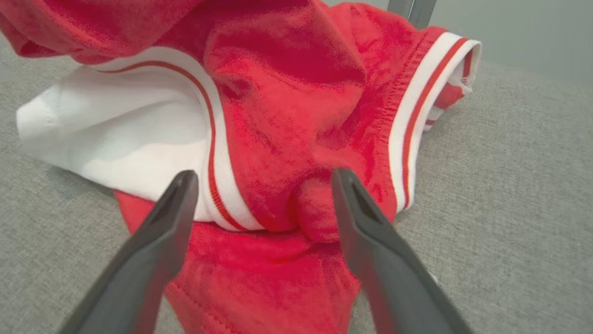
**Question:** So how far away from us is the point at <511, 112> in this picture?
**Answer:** Looking through the camera, the point at <511, 112> is about 22.7 centimeters away.

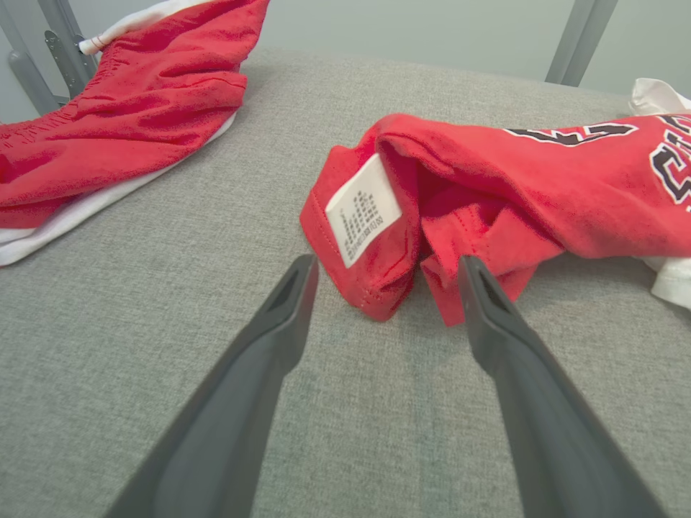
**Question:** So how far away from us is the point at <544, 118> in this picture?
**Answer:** Looking through the camera, the point at <544, 118> is about 26.3 centimeters away.

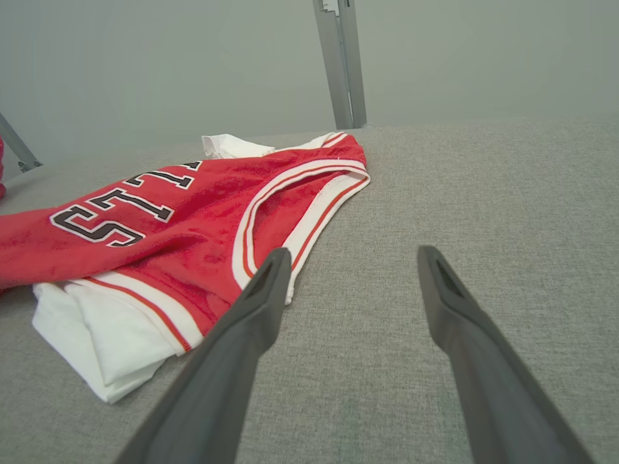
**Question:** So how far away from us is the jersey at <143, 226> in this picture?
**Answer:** Looking through the camera, the jersey at <143, 226> is about 27.0 centimeters away.

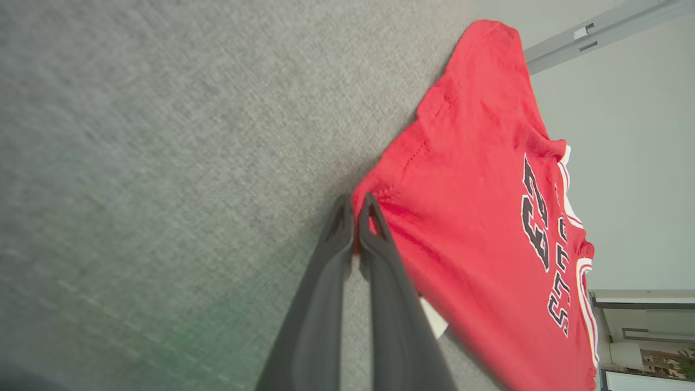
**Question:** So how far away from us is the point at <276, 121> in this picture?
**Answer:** Looking through the camera, the point at <276, 121> is about 8.8 centimeters away.

